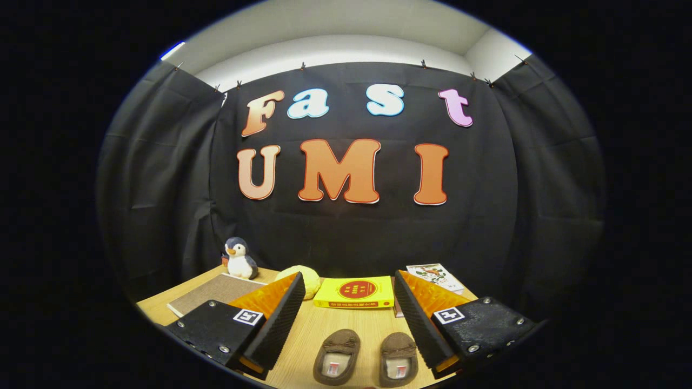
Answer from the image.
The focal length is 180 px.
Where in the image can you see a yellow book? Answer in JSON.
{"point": [354, 293]}

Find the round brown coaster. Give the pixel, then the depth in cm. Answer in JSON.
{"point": null, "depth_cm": null}

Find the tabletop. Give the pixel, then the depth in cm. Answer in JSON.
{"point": [352, 323], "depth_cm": 38.9}

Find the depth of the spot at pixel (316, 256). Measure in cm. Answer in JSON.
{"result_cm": 79.7}

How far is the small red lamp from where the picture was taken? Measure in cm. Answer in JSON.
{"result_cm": null}

